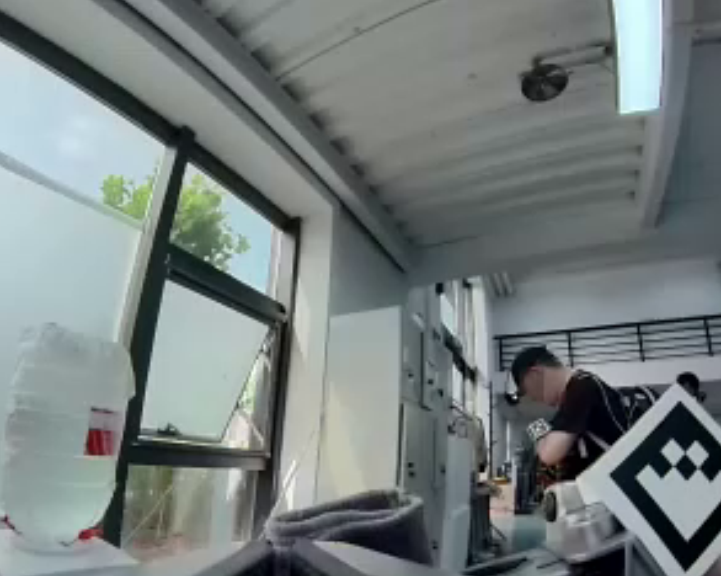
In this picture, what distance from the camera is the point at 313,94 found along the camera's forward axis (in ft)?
6.279

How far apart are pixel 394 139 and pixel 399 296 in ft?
4.104

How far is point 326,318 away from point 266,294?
1.378 ft

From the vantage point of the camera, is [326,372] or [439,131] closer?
[326,372]

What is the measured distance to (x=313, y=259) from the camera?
86.77 inches

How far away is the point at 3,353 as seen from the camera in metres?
0.853

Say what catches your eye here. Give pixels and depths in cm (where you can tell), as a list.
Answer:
- cloth [353,515]
- dispenser bottle [67,434]: 53.1 cm

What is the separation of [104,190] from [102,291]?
44.5 centimetres

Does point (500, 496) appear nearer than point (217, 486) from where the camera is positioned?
No

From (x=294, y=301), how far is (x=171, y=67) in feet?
4.424

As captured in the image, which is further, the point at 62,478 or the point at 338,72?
the point at 338,72

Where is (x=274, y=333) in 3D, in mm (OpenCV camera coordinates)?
(-476, 250, 2027)

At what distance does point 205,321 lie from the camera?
1.672 meters

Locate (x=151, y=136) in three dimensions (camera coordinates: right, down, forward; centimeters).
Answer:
(-96.5, -77.3, 159.0)

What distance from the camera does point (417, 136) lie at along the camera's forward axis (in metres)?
2.168

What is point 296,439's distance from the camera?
1.772 m

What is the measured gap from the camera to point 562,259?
2.719m

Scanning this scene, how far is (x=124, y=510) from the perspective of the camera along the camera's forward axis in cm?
101.3
